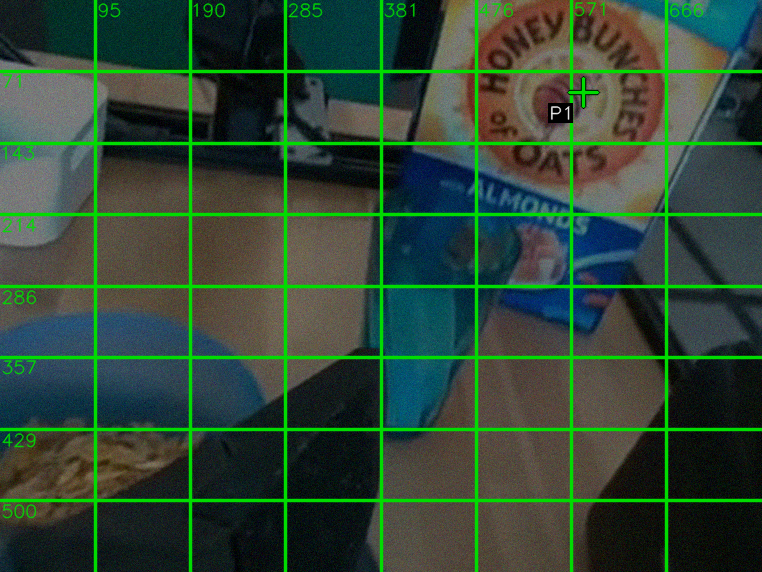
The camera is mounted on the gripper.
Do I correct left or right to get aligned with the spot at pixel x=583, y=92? Right.
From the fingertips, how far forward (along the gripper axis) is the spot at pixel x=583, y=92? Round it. Approximately 0.44 metres.
